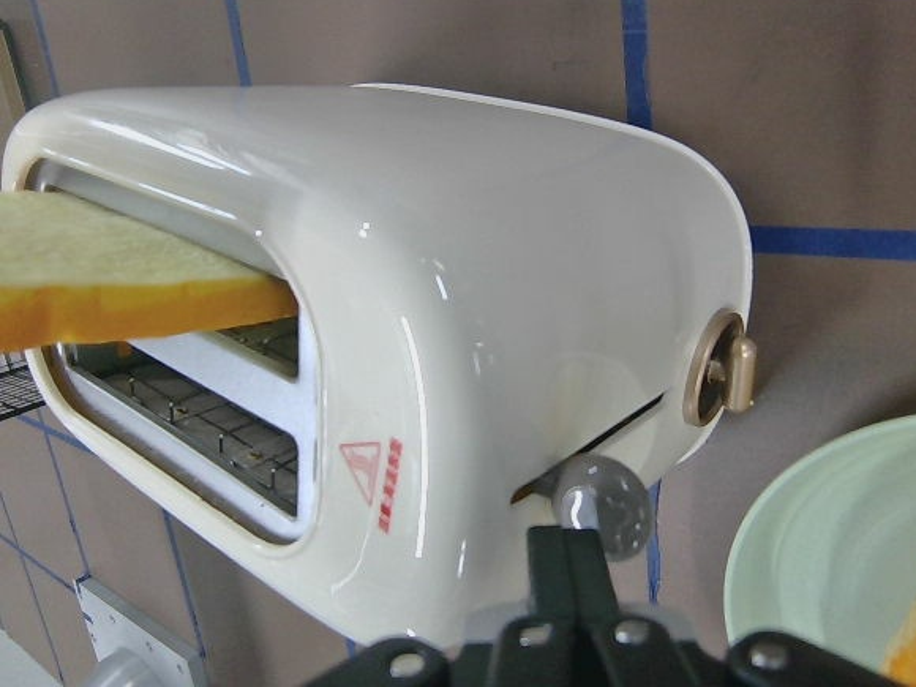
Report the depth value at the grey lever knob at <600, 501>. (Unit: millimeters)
154
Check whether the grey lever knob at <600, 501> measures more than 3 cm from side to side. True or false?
False.
